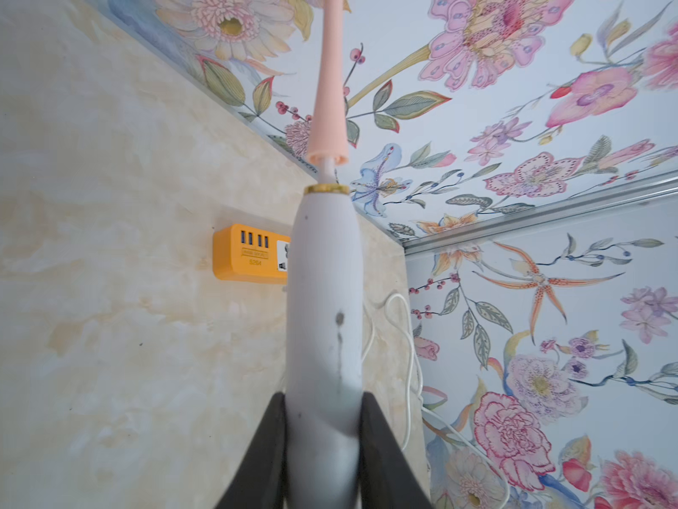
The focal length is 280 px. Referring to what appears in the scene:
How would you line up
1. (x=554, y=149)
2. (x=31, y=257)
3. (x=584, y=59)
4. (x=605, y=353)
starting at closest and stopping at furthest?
(x=31, y=257), (x=584, y=59), (x=554, y=149), (x=605, y=353)

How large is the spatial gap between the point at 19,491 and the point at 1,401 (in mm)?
48

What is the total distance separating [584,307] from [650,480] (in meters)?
0.266

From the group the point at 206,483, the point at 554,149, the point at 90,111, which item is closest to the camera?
the point at 90,111

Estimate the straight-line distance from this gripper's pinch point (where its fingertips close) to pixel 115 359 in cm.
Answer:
19.4

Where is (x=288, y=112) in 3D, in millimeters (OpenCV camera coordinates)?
(-70, -183, 387)

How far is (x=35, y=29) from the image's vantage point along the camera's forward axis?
197 millimetres

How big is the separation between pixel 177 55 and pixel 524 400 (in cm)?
80.8

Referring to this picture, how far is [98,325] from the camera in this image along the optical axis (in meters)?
0.199

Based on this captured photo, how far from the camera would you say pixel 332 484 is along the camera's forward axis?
73 millimetres

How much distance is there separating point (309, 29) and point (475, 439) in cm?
76.4

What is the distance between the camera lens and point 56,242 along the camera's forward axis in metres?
0.187

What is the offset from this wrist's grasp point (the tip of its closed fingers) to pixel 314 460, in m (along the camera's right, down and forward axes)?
(-0.001, -0.001, -0.025)

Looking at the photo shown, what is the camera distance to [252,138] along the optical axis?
0.366 m

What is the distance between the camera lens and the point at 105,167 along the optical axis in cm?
22.0

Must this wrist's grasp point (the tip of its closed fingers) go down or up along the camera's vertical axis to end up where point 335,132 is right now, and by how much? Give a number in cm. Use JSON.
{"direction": "up", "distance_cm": 7.9}

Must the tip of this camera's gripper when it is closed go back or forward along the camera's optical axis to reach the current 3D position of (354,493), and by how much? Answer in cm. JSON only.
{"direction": "back", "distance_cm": 1.9}

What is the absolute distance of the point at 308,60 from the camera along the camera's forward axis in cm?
32.1

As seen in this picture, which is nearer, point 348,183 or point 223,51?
point 223,51

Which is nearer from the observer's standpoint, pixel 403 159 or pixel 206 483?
pixel 206 483

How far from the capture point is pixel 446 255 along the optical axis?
785mm

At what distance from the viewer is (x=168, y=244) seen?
25.1 centimetres

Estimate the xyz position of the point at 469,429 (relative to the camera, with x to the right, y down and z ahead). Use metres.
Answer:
(0.285, 0.362, 0.654)

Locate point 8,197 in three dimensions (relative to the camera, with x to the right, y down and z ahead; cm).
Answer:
(-21.3, -3.4, 17.1)

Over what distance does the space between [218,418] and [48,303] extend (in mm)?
159

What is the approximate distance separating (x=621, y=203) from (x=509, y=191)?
22.1 centimetres

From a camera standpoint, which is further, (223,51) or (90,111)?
(223,51)
